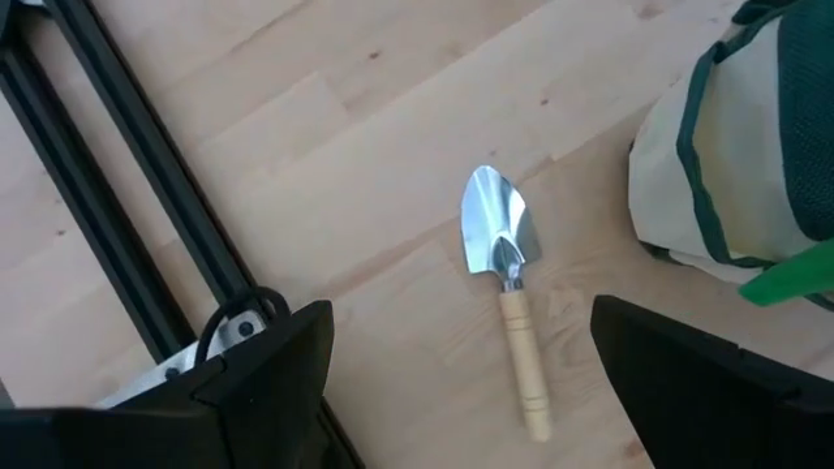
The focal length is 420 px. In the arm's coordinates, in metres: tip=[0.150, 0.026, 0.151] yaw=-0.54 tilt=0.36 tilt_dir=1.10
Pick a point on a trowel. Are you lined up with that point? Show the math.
Trowel: pixel (497, 223)
Going straight down, the gripper lands at: (444, 271)
Gap right in the picture ≈ 0.035 m
Gap up in the picture ≈ 0.031 m
Picture right, in the arm's axes = (cos(yaw), sin(yaw)) = (cos(-0.54), sin(-0.54)) = (0.858, -0.514)
Picture up, in the arm's axes = (-sin(yaw), cos(yaw)) = (0.514, 0.858)
Move = gap right * picture right + gap up * picture up = 0.035 * (0.858, -0.514) + 0.031 * (0.514, 0.858) = (0.046, 0.009) m
Target = tip + move = (0.150, 0.026) + (0.046, 0.009) = (0.196, 0.035) m
Length of the move = sqrt(0.046^2 + 0.009^2) = 0.047 m
Lined up (within 0.02 m)? 0.047 >= 0.02, so no
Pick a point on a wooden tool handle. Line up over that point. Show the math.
Wooden tool handle: pixel (514, 298)
Going straight down, the gripper lands at: (444, 271)
Gap right in the picture ≈ 0.043 m
Gap up in the picture ≈ -0.016 m
Picture right, in the arm's axes = (cos(yaw), sin(yaw)) = (cos(-0.54), sin(-0.54)) = (0.858, -0.514)
Picture up, in the arm's axes = (-sin(yaw), cos(yaw)) = (0.514, 0.858)
Move = gap right * picture right + gap up * picture up = 0.043 * (0.858, -0.514) + (-0.016) * (0.514, 0.858) = (0.029, -0.036) m
Target = tip + move = (0.150, 0.026) + (0.029, -0.036) = (0.179, -0.010) m
Length of the move = sqrt(0.029^2 + (-0.036)^2) = 0.046 m
Lined up before the move (within 0.02 m)? 0.046 >= 0.02, so no
